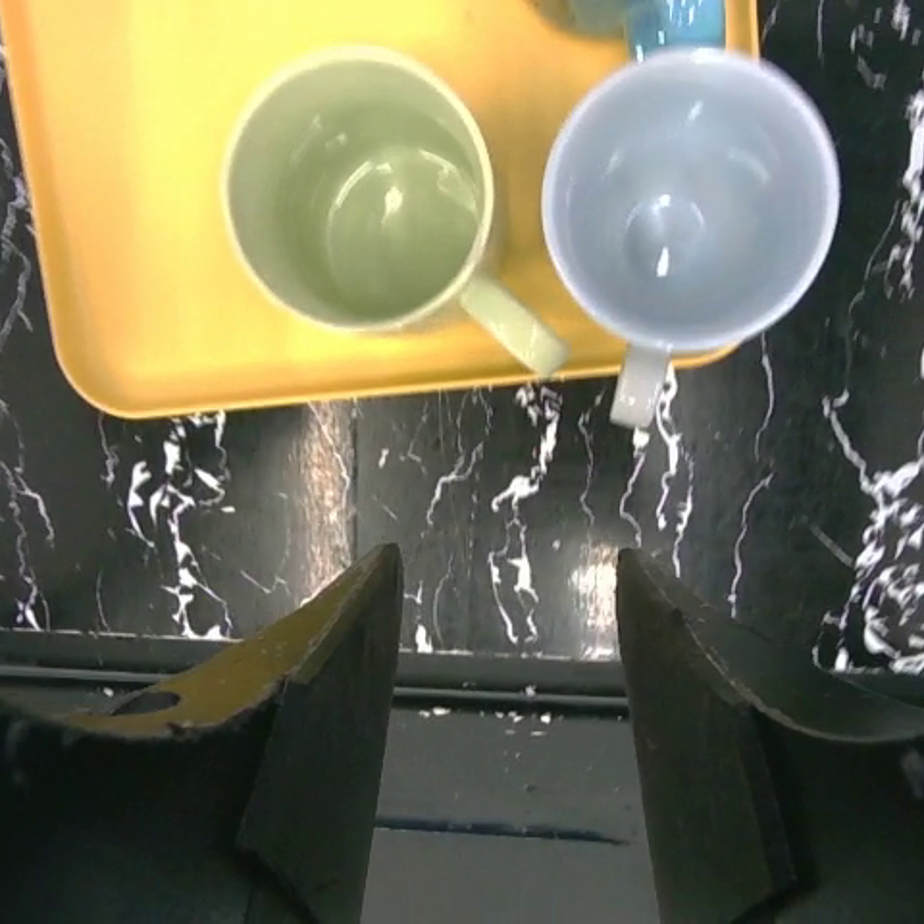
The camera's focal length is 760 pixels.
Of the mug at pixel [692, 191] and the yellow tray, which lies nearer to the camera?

the mug

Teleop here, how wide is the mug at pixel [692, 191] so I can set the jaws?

0.086 m

